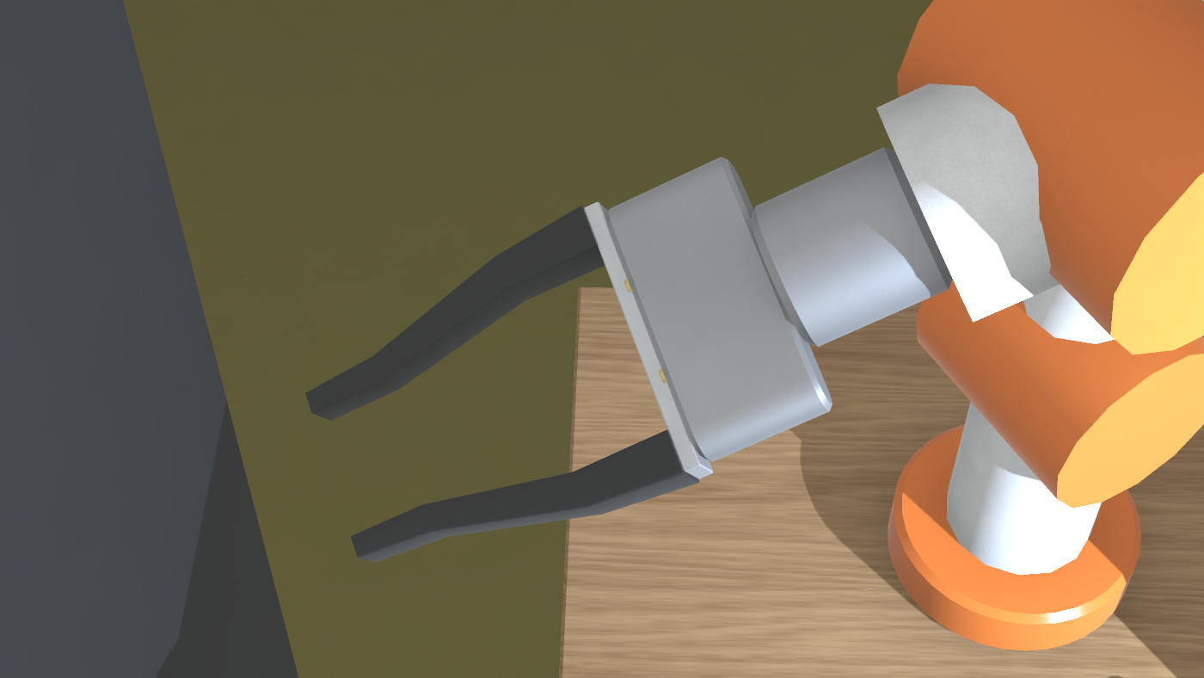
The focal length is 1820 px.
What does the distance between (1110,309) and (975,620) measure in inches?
17.41

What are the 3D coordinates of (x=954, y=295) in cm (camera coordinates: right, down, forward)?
(16.9, -2.1, 87.3)

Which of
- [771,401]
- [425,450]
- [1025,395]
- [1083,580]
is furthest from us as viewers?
[425,450]

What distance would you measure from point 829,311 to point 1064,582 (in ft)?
1.415

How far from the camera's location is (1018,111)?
560 millimetres

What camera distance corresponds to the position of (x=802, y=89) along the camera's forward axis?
2.253m

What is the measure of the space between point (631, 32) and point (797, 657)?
146.0cm

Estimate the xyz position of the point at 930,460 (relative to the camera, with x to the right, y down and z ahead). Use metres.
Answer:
(0.183, 0.068, 1.014)

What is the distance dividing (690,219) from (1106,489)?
0.358m

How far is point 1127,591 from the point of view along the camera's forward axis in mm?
1001

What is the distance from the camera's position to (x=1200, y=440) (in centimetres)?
106.6

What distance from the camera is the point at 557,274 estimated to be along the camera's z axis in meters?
0.637

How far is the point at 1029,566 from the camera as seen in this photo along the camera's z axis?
3.153 ft

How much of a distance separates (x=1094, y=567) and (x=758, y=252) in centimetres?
44.6

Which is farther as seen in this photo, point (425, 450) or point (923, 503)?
point (425, 450)

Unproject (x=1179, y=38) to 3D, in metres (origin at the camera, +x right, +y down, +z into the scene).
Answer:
(0.172, -0.089, 0.542)

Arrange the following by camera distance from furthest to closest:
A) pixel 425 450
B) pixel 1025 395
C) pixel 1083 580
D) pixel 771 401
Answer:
pixel 425 450, pixel 1083 580, pixel 1025 395, pixel 771 401

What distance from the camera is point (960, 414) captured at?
107.8 centimetres

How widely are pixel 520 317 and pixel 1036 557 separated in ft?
3.673

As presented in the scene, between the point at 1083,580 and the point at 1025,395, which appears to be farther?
the point at 1083,580

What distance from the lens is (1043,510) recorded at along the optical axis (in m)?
0.920

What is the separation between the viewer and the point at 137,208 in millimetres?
1025
